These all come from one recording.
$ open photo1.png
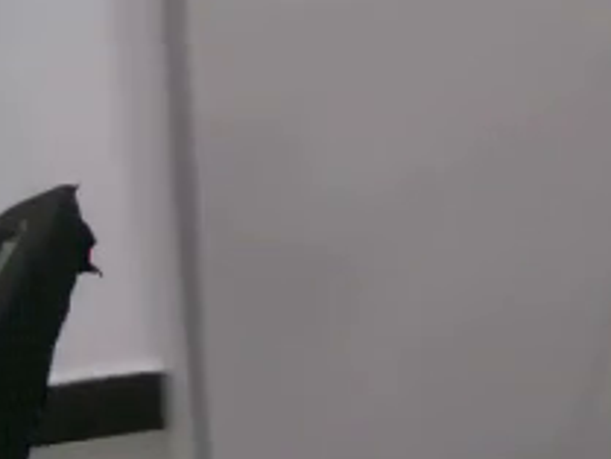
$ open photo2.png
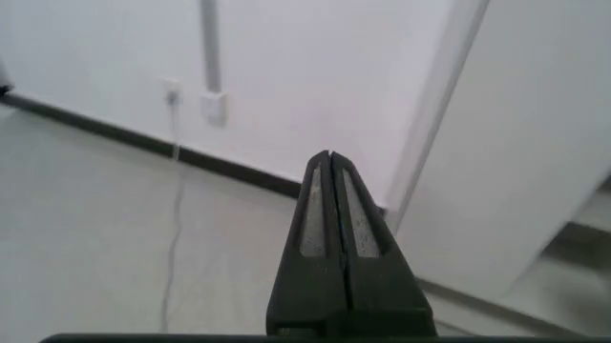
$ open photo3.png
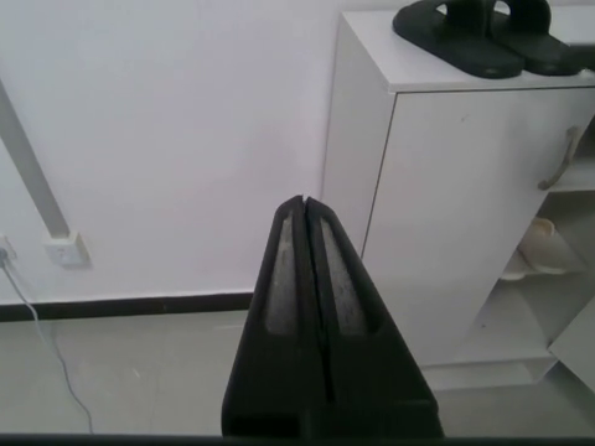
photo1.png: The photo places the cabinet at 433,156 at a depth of 37.9 cm.
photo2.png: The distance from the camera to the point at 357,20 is 58.4 cm.
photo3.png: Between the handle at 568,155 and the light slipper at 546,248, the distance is 33.5 cm.
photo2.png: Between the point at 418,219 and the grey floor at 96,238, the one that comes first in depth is the point at 418,219.
